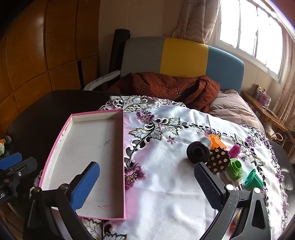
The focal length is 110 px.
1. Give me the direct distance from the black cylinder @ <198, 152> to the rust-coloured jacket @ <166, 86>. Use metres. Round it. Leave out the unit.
0.55
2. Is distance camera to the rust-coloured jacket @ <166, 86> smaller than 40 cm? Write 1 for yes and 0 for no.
0
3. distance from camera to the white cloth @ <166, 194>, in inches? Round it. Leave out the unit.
7
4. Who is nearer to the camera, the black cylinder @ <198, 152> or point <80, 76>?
black cylinder @ <198, 152>
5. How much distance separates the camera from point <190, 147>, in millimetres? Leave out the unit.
248
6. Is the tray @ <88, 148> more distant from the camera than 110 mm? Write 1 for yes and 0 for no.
1
